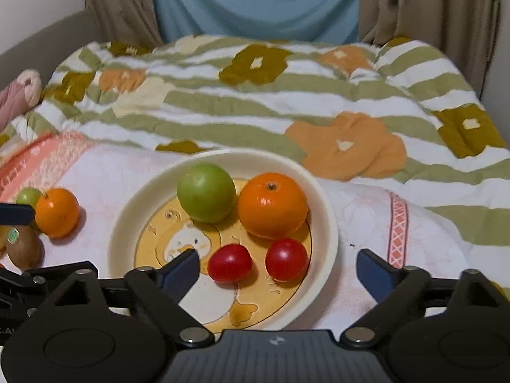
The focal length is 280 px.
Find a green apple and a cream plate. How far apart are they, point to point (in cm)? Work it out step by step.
Green apple: pixel (206, 192), depth ≈ 23.3 cm
Cream plate: pixel (120, 240), depth ≈ 22.5 cm
Gap across the image ≈ 9.3 cm
Depth gap = 23.3 − 22.5 = 0.8 cm
Straight-line distance = √(gap across the image² + depth gap²) = √(9.3² + 0.8²) = 9.3 cm
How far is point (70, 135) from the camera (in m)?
0.45
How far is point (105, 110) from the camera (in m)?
0.87
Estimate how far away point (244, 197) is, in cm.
23.1
